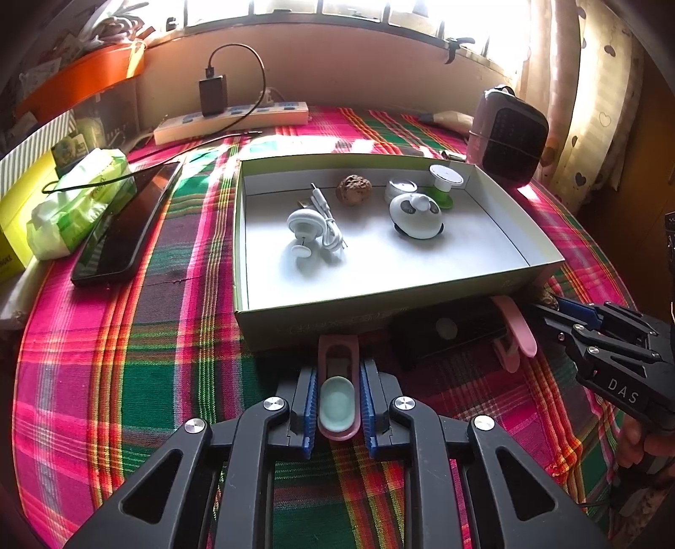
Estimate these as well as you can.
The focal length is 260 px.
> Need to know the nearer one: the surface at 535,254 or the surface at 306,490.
surface at 306,490
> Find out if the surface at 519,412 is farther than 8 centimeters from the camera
yes
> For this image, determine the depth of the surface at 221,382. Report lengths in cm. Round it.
11
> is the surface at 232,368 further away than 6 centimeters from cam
yes
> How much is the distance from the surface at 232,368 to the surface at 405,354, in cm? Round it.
9
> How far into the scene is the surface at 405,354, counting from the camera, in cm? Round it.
12
